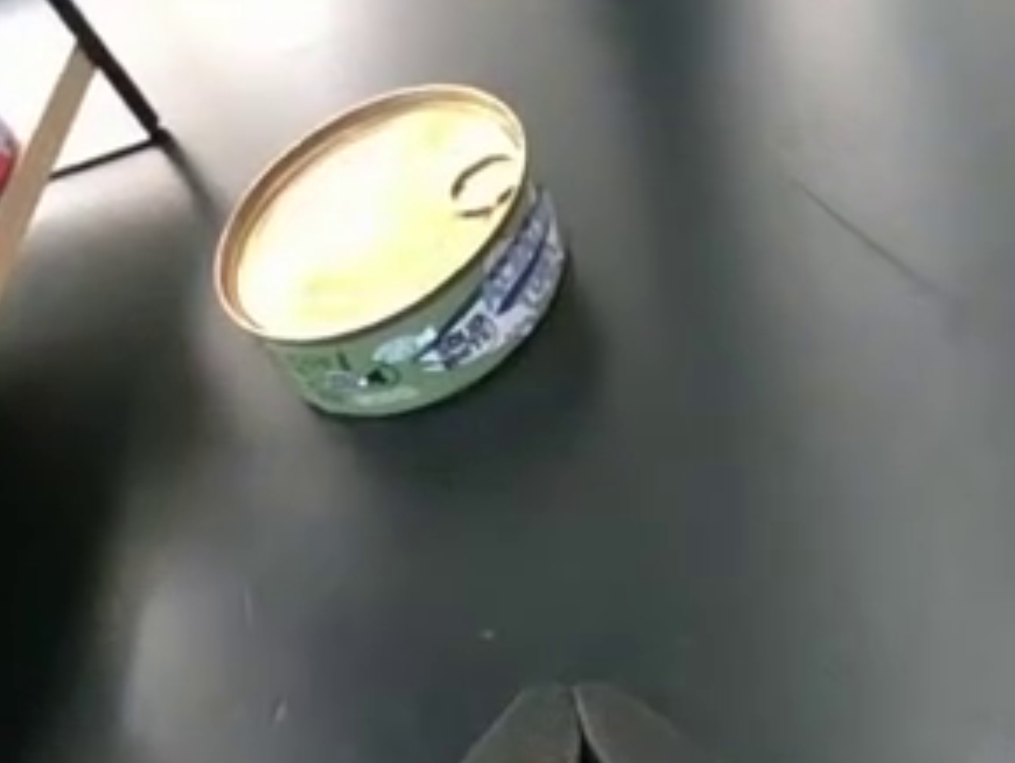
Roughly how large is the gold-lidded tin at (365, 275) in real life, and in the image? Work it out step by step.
Real span ≈ 7.3 cm
Endpoints: (260, 341), (527, 174)
Span in pixels = √((527 − 260)² + (341 − 174)²) = 315 px
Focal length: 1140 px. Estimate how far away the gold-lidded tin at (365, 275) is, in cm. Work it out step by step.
Distance from the camera = focal length × real span ÷ span in pixels = 1140 × 7.3 ÷ 315 = 26.4 cm
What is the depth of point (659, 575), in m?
0.227
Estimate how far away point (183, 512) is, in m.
0.294
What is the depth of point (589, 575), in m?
0.234
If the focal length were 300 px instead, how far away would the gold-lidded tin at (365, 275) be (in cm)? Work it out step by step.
Distance from the camera = focal length × real span ÷ span in pixels = 300 × 7.3 ÷ 315 = 7.0 cm
